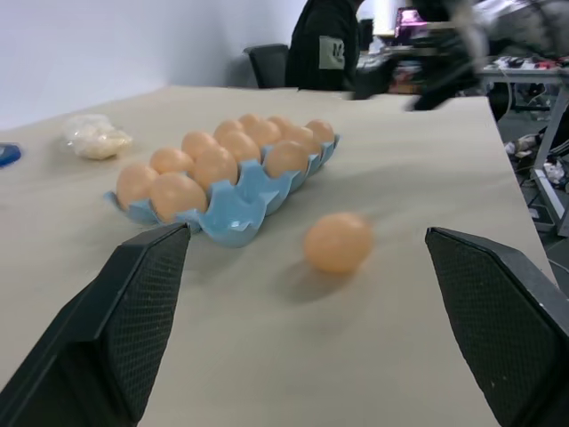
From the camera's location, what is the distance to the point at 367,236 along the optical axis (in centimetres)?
22.3

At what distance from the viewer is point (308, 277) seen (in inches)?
8.92

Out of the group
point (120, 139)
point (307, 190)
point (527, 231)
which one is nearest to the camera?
point (527, 231)

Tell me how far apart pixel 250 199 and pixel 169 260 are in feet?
0.639

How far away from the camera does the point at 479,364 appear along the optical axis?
0.075 m

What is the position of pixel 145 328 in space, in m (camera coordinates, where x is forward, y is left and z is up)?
(0.071, 0.027, -0.023)

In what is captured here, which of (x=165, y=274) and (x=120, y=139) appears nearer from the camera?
(x=165, y=274)

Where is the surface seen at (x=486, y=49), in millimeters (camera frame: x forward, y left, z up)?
(324, -195, 155)

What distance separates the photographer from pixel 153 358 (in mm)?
74

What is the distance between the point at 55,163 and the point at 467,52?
47.9 centimetres

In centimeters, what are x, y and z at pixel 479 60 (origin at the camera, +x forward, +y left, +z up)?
(29.7, -17.3, 13.3)

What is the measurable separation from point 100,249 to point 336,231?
17.5 cm

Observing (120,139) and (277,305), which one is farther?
(120,139)

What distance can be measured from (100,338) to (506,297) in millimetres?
75

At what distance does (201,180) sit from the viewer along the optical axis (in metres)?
0.292

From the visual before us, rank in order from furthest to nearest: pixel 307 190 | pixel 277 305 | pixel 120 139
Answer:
pixel 120 139, pixel 307 190, pixel 277 305

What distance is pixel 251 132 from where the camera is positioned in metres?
0.389

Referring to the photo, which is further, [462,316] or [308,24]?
[308,24]

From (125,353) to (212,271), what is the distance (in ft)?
0.564

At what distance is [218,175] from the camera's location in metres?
0.294

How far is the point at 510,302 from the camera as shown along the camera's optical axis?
66 millimetres

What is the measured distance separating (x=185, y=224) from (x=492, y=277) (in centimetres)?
7.8

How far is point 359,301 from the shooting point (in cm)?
20.5
